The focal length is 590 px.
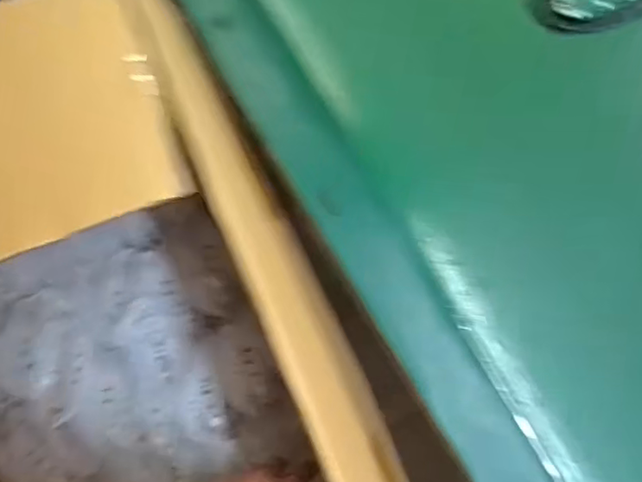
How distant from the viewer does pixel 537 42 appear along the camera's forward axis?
0.685 meters

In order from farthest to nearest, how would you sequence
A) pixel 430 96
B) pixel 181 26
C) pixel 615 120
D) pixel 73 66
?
1. pixel 430 96
2. pixel 615 120
3. pixel 181 26
4. pixel 73 66

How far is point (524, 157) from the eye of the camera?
2.338 ft

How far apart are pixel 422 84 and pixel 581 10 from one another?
321mm

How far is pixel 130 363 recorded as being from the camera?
63.0 centimetres

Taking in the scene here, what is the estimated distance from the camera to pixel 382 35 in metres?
0.792

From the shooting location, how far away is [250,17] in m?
0.473

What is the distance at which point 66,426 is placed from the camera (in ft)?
2.028

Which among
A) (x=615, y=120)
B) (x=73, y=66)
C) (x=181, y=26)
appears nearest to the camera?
(x=73, y=66)

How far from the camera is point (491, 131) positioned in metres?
0.740

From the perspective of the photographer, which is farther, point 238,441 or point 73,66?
point 238,441

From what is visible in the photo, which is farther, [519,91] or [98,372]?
[519,91]

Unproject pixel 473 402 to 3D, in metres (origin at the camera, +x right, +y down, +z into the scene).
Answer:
(0.113, 0.120, 0.430)

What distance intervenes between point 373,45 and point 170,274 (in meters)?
0.402

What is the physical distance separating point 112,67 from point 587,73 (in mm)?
484

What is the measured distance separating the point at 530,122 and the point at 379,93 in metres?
0.211

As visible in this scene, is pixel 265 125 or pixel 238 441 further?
pixel 238 441

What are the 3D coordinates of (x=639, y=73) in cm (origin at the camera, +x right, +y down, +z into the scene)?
(31.1, -16.1, 59.0)

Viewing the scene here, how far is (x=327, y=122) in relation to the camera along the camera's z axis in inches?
18.81

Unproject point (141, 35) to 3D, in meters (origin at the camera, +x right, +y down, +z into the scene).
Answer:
(-0.120, -0.135, 0.411)

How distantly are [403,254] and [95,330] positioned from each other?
0.363 meters

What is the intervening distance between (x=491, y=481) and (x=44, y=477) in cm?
47.0

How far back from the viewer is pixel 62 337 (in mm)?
636
